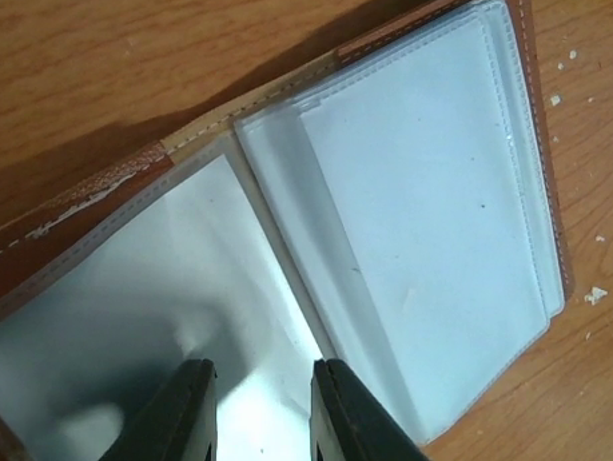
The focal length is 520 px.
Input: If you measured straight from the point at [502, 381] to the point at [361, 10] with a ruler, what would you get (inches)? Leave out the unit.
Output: 4.7
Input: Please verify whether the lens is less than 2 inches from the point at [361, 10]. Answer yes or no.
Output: no
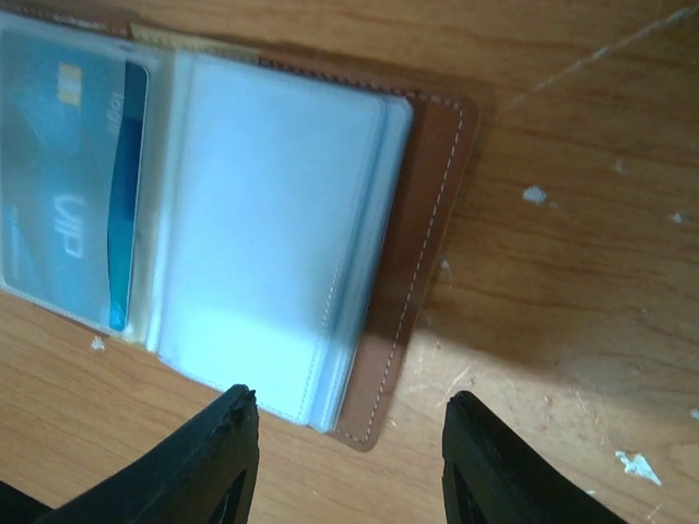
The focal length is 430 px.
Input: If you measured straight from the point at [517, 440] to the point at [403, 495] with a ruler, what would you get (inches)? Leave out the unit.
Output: 3.2
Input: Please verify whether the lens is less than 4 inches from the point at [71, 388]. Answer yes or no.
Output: no
